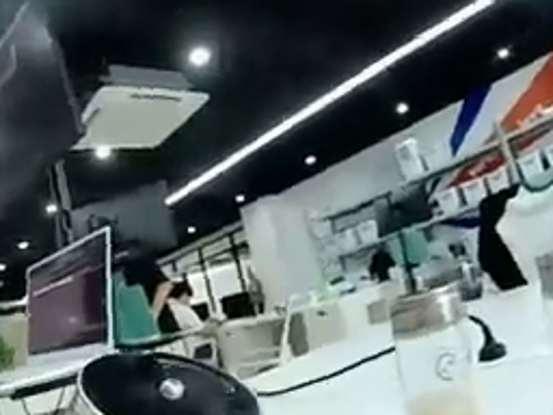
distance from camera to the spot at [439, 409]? 0.26 metres.
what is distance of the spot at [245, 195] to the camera 6.04 metres.
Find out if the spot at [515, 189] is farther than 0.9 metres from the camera Yes.
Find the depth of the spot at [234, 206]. 6.05 metres.
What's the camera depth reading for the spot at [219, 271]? 5.83 metres.
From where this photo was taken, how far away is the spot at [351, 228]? 5.59 metres.
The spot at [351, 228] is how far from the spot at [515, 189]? 4.44 metres.
